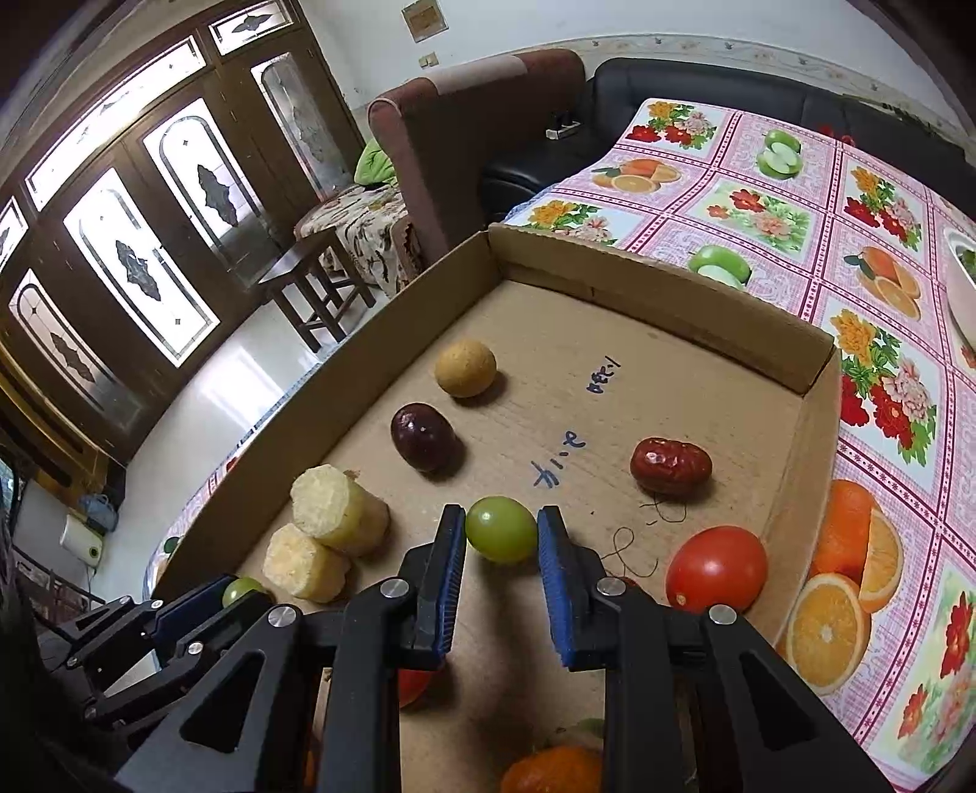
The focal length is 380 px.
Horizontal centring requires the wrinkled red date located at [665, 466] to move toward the left.
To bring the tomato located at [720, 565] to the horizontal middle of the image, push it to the left.
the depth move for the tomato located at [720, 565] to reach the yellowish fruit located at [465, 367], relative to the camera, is farther
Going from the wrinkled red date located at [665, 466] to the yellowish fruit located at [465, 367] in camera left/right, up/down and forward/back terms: 7.3 cm left, 3.9 cm up and 4.3 cm forward.
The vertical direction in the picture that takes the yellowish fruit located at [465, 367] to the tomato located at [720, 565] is down.
